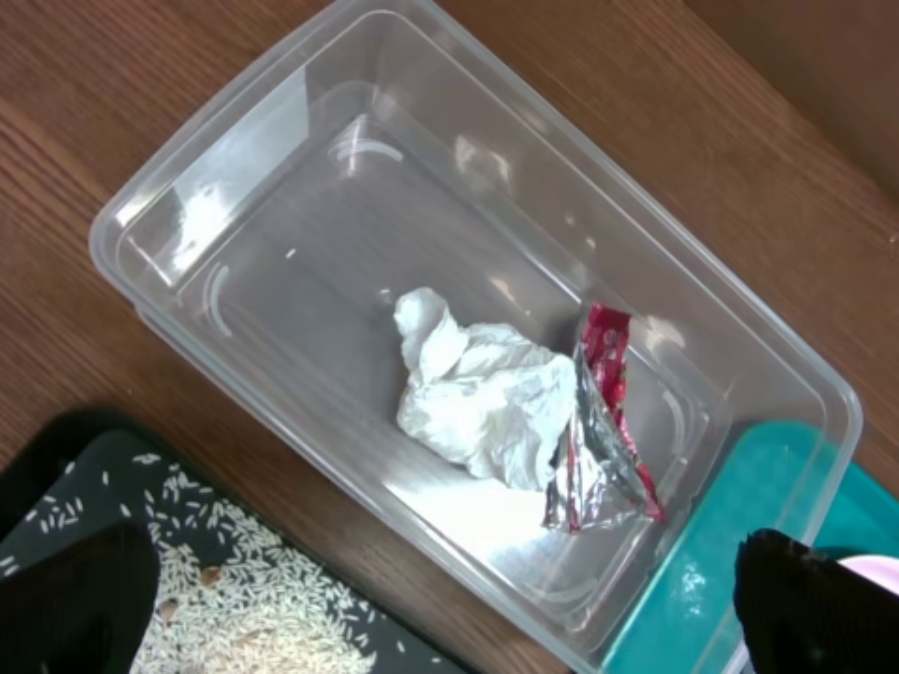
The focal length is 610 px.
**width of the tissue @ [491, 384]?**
9.0 centimetres.

